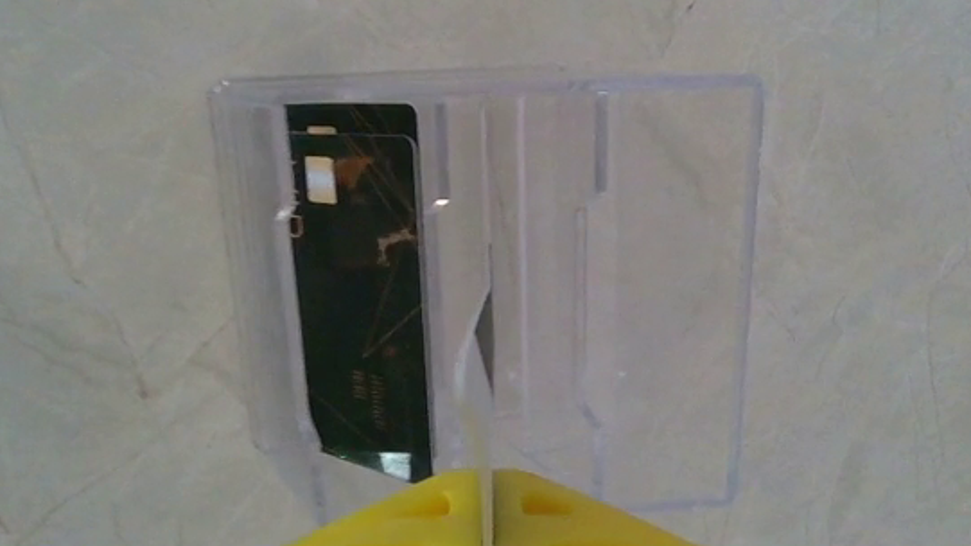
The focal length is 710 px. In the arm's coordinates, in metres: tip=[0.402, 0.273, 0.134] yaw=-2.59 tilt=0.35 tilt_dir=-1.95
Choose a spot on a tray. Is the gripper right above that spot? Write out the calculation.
Tray: at (673, 279)
Going straight down, the gripper lands at: (368, 272)
Error right in the image ≈ 0.095 m
Error up in the image ≈ -0.009 m
Image right, in the arm's axes = (cos(yaw), sin(yaw)) = (cos(-2.59), sin(-2.59)) = (-0.852, -0.524)
Image up, in the arm's axes = (-sin(yaw), cos(yaw)) = (0.524, -0.852)
Move = error right · image right + error up · image up = 0.095 · (-0.852, -0.524) + (-0.009) · (0.524, -0.852) = (-0.086, -0.042) m
New position = tip + move = (0.402, 0.273) + (-0.086, -0.042) = (0.316, 0.231) m
Distance to move = √((-0.086)² + (-0.042)²) = 0.096 m
Lined up (within 0.02 m)? 0.096 ≥ 0.02, so no
